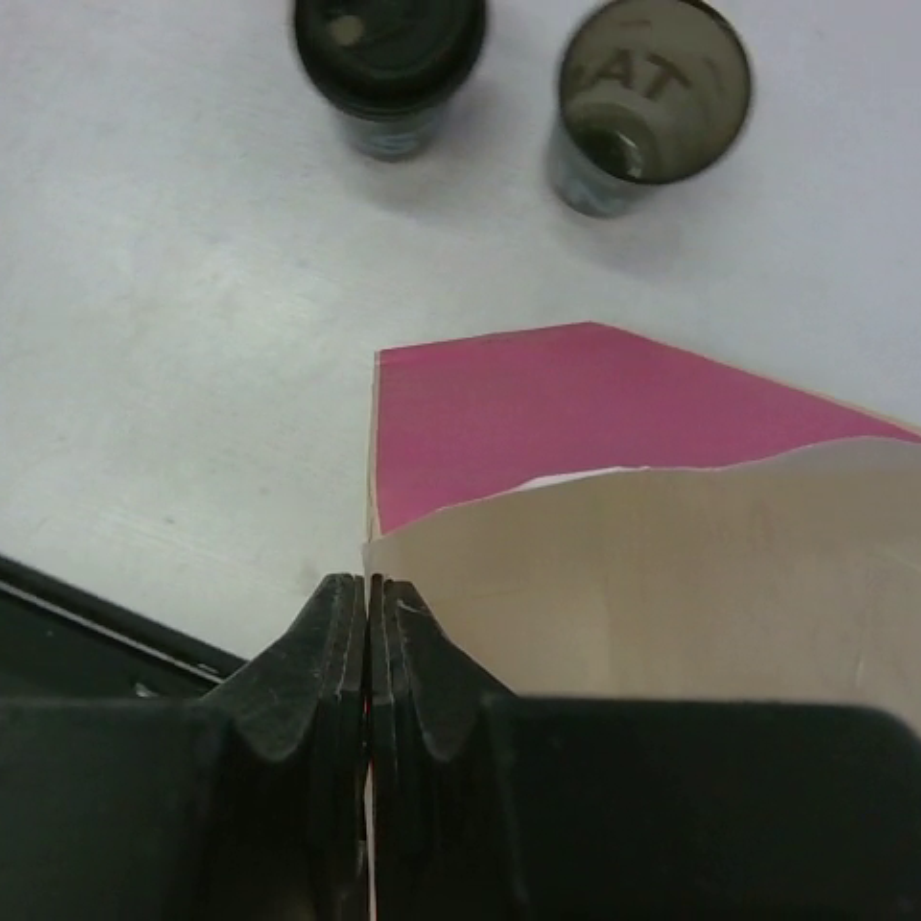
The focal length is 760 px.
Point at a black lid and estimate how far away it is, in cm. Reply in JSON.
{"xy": [377, 56], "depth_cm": 32.3}
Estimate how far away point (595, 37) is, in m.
0.351
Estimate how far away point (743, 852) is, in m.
0.028
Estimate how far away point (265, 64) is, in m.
0.431
